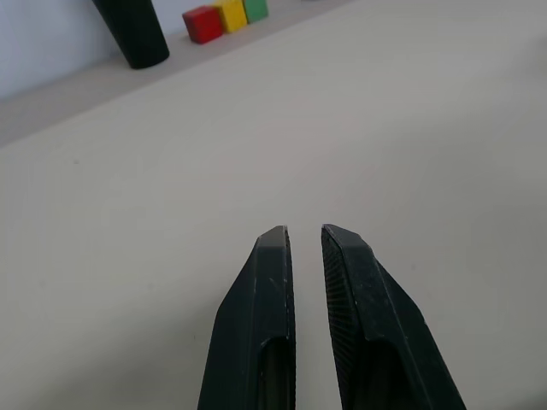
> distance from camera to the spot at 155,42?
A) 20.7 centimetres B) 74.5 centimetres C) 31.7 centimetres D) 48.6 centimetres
D)
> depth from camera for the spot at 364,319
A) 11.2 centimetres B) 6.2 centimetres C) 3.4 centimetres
B)
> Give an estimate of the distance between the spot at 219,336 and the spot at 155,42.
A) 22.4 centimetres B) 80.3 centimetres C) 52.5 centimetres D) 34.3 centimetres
C)
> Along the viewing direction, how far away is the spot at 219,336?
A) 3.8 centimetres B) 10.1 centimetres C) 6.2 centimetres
C)
